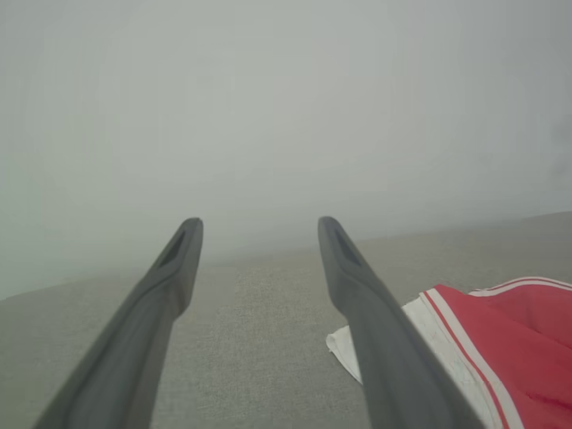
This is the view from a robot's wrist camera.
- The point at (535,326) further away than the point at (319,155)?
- Nope
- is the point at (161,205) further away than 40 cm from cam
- Yep
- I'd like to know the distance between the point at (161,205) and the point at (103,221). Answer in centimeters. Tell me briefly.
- roughly 11.8 cm
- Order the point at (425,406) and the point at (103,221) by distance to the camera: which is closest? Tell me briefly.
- Pretty sure it's the point at (425,406).
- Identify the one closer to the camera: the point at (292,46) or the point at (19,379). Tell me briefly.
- The point at (19,379) is nearer the lens.
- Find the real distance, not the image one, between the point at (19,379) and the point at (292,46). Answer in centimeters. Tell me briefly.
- It's about 56.3 cm.
